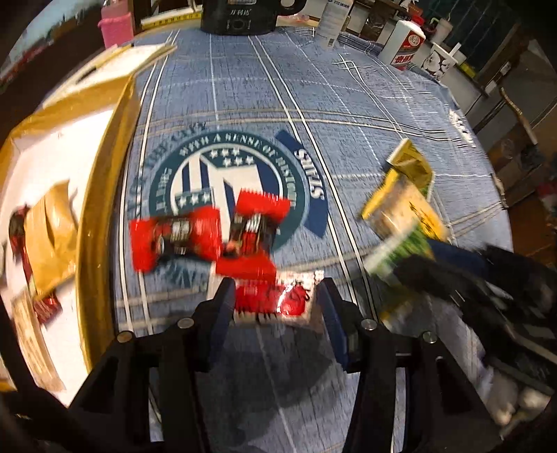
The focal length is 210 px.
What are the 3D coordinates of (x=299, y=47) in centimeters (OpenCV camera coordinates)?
(4.1, -32.2, 27.5)

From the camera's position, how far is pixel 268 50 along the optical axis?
0.249 metres

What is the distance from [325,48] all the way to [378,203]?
13.43 inches

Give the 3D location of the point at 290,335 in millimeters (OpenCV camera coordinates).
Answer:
(9, 66, 123)

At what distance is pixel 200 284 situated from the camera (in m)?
0.123

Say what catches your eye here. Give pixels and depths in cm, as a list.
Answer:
- red snack packet (272, 300): 12.1 cm
- gold-rimmed white box (104, 195): 10.6 cm

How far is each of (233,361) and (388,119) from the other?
31.7 cm

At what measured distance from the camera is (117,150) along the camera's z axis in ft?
0.395

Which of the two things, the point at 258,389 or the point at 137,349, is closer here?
the point at 137,349

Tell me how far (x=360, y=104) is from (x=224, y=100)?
0.567 feet

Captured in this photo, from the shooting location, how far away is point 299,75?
22.9 centimetres

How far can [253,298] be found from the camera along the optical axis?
120 mm

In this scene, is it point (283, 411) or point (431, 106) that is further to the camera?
point (431, 106)

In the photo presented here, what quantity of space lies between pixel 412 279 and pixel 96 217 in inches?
6.99

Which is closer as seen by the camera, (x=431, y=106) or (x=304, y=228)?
(x=304, y=228)

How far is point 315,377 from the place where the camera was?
11.5cm

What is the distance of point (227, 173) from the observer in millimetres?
154

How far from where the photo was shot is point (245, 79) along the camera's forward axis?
20.4cm
